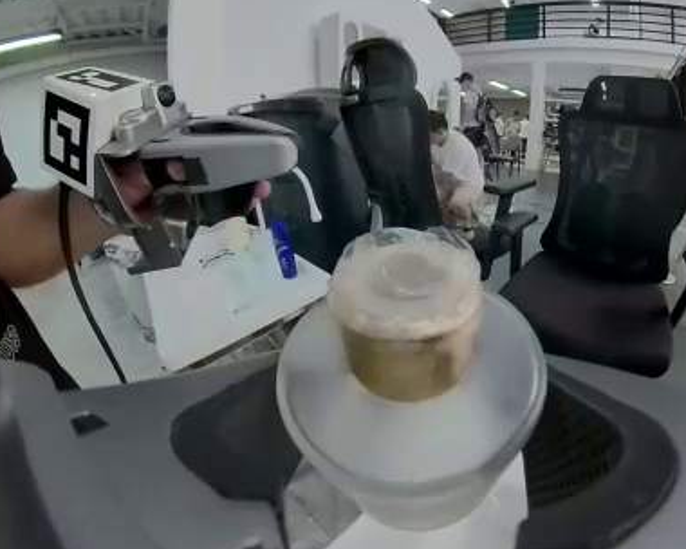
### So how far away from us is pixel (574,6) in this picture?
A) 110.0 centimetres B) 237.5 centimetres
B) 237.5 centimetres

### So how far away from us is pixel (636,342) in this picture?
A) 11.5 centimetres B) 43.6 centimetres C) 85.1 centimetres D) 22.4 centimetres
B) 43.6 centimetres

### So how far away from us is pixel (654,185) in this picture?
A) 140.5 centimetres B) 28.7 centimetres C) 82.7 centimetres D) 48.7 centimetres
D) 48.7 centimetres

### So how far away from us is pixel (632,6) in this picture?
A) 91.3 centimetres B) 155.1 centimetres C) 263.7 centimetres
B) 155.1 centimetres

